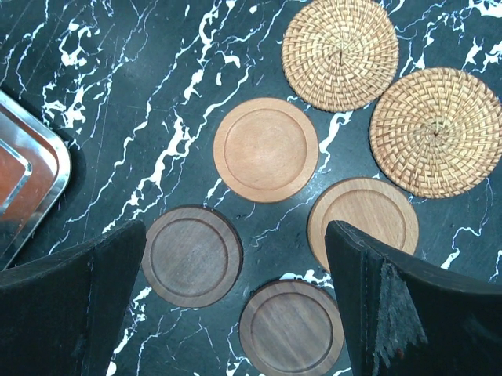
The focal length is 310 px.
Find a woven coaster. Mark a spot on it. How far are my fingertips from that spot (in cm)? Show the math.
Where the fingertips would meet: at (234, 225), depth ~ 14.9 cm
Woven coaster: at (436, 127), depth ~ 25.1 cm
Ahead = object depth - fingertip depth = 25.1 - 14.9 = 10.2 cm
Right of the fingertips ~ 16.0 cm
Down from the fingertips ~ -6.9 cm
Straight-line distance = sqrt(ahead**2 + right**2 + down**2) = sqrt(10.2**2 + 16.0**2 + (-6.9)**2) = 20.2 cm
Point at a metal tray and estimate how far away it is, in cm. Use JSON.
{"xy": [35, 164], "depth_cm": 28.5}
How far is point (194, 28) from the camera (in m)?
0.273
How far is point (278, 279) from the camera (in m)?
0.269
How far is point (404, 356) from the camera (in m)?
0.078
